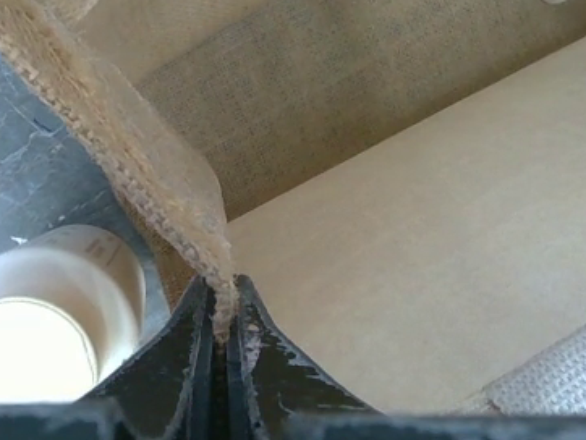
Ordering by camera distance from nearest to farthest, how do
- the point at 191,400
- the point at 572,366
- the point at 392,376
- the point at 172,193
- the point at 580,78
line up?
the point at 191,400, the point at 172,193, the point at 572,366, the point at 392,376, the point at 580,78

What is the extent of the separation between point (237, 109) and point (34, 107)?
10.7 cm

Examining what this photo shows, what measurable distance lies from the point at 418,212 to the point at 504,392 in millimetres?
108

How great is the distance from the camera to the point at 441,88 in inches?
14.41

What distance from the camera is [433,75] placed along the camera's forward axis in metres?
0.36

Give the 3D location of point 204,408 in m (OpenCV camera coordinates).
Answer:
(-0.011, 0.023, 0.075)

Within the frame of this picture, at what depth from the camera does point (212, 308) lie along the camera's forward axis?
0.12 metres

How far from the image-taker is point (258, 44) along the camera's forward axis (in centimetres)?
34.1

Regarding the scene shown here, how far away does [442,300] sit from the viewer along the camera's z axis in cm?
19.3

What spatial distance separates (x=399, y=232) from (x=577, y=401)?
10.8 centimetres

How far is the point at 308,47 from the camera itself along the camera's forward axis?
0.35m

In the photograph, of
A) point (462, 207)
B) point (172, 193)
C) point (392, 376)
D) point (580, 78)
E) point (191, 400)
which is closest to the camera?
point (191, 400)

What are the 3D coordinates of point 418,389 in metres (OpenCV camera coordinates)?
(0.031, 0.042, 0.162)

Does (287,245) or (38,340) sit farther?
(287,245)

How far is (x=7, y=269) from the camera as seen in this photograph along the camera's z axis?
198mm

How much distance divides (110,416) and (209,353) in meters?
0.06

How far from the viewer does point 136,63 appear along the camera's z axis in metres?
0.31

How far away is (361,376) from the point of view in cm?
17.4

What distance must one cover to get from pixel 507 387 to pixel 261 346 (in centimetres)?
7.6

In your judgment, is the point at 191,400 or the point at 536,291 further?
the point at 536,291

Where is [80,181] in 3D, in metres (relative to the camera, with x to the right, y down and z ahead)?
(-0.114, -0.020, 0.327)

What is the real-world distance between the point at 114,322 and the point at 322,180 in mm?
149

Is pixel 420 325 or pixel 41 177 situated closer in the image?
pixel 420 325
